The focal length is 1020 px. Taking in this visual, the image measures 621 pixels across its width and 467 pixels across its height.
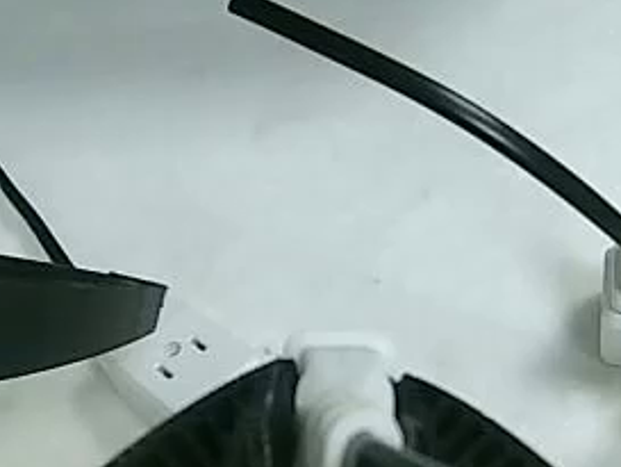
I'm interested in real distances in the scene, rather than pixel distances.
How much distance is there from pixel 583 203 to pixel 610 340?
0.098 metres

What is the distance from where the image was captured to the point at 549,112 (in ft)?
1.140

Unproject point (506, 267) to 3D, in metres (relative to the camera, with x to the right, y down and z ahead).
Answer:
(0.059, 0.010, 0.306)

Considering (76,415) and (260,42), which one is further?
(260,42)

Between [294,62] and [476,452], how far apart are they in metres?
0.287

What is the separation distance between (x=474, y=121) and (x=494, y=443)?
7.7 cm

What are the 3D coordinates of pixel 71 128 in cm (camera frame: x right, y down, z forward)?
(-8.7, -3.8, 38.3)

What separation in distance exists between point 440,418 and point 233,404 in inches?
1.01

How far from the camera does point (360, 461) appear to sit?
0.113m

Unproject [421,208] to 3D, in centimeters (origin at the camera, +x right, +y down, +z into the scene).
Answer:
(3.6, -0.8, 32.8)

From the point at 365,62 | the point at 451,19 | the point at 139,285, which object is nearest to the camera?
the point at 365,62

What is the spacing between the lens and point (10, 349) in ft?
0.665

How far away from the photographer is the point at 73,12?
0.434 meters

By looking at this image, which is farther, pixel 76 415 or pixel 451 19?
pixel 451 19

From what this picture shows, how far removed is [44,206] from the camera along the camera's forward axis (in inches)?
14.06

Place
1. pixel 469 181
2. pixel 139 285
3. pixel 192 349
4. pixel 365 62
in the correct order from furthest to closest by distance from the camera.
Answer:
pixel 469 181 → pixel 192 349 → pixel 139 285 → pixel 365 62

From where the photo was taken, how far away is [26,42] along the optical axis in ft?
1.395

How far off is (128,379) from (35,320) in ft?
0.250

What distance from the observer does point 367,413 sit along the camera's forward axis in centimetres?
12.3

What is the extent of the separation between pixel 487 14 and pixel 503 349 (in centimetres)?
15.7

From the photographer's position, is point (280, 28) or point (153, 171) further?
point (153, 171)

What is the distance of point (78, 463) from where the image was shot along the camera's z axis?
0.936 feet

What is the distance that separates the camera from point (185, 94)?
1.268 feet
